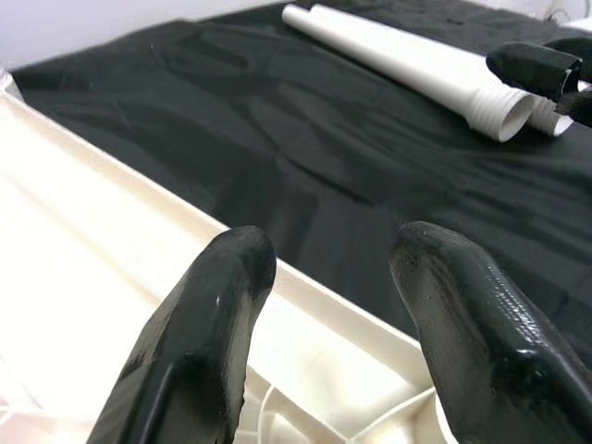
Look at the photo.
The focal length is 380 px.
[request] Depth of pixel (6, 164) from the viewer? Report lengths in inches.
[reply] 11.8 in
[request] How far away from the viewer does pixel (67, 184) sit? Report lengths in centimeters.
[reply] 28.5 cm
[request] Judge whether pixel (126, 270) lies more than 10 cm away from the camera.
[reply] yes
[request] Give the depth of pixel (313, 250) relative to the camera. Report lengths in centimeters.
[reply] 26.5 cm
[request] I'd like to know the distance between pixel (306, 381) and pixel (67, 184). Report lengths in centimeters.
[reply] 23.4 cm
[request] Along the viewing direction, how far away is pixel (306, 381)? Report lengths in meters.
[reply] 0.181 m
